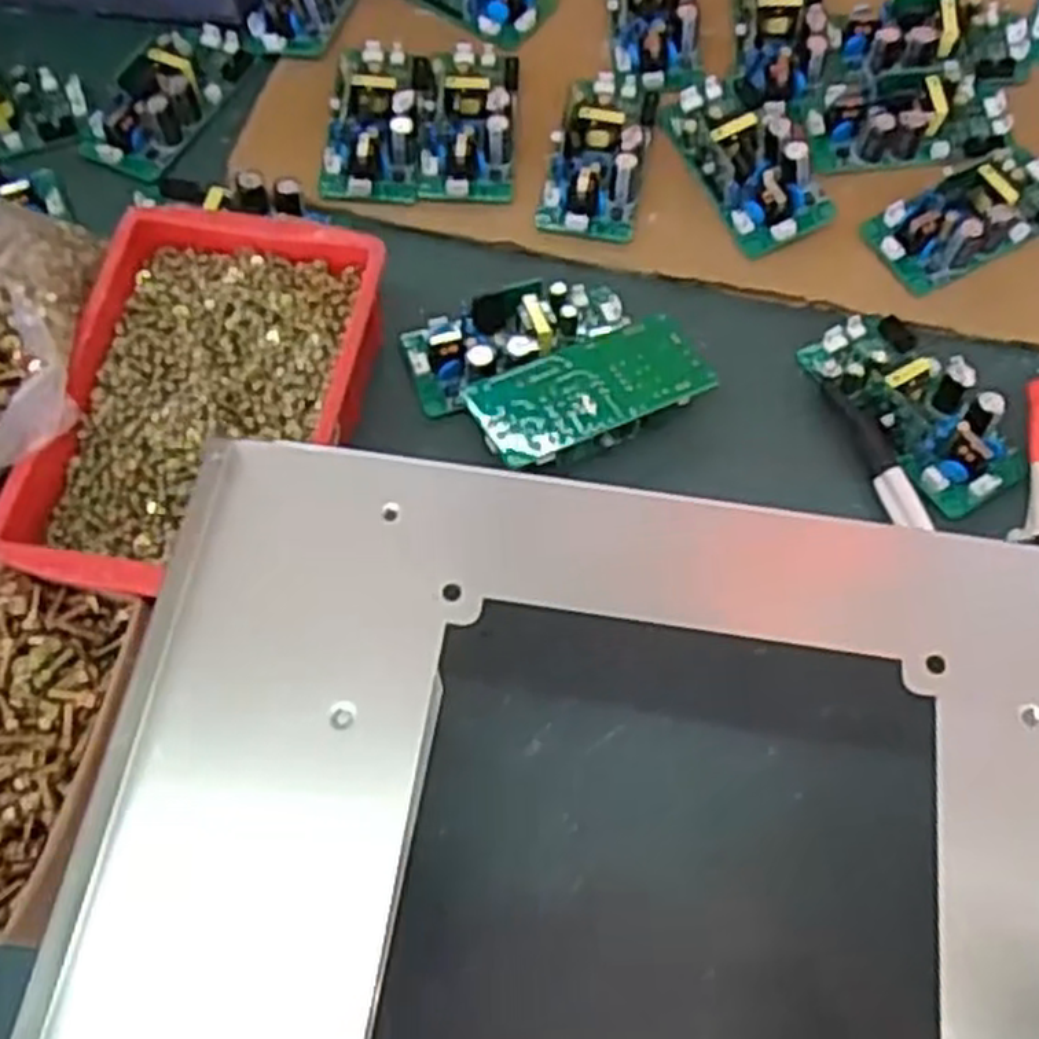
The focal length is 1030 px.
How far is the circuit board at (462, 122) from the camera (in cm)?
59.6
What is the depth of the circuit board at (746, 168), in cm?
58.0
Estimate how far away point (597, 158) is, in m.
0.57
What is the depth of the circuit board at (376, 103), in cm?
59.6
